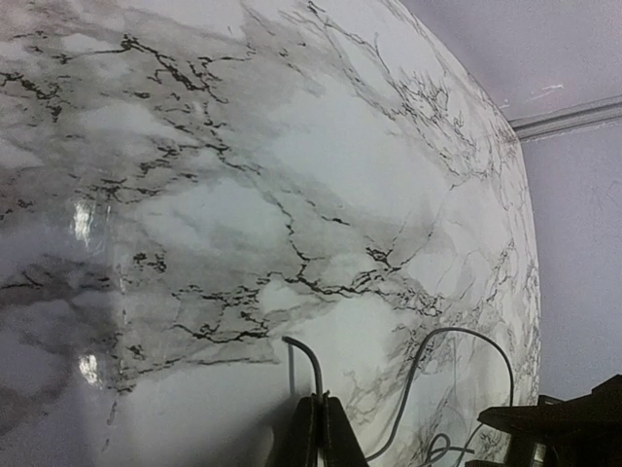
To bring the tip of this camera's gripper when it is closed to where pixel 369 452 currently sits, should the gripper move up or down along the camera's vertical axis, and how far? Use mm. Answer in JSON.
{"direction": "down", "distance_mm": 34}

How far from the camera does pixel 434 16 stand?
0.794 feet

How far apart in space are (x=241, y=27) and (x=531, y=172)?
0.548 m

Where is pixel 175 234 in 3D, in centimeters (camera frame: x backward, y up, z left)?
(-7.6, 0.1, 3.5)

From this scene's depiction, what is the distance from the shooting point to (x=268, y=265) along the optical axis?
95 millimetres

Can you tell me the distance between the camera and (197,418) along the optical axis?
0.072 m

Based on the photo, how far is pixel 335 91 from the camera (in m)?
0.126

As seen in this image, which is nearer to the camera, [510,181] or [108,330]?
[108,330]

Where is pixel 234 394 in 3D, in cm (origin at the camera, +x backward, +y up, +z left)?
(-8.1, -4.2, 2.2)

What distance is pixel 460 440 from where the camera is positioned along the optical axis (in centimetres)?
17.7

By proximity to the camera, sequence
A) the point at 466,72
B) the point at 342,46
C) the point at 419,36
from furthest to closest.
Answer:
the point at 466,72 > the point at 419,36 > the point at 342,46

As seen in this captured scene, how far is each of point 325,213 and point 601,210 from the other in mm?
531

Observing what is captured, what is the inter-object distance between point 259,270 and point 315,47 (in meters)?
0.096

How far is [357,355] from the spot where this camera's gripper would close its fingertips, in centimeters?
2.9

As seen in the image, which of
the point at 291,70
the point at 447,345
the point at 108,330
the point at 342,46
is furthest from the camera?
the point at 447,345

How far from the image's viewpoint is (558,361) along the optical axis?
1.367ft

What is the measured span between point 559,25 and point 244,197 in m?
0.370

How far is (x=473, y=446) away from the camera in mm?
195

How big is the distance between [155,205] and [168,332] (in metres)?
0.031

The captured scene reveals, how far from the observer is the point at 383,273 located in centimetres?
13.2

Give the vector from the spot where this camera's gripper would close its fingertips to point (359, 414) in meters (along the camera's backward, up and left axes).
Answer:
(-0.020, -0.014, -0.015)

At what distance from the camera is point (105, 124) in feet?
0.213

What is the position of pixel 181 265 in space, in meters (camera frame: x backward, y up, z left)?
(-0.076, -0.006, 0.033)

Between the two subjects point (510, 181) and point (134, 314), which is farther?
point (510, 181)

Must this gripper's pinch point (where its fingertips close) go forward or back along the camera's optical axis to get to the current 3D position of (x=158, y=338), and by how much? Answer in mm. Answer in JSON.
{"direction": "back", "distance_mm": 23}

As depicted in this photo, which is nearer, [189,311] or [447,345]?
[189,311]

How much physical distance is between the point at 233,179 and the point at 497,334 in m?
0.245
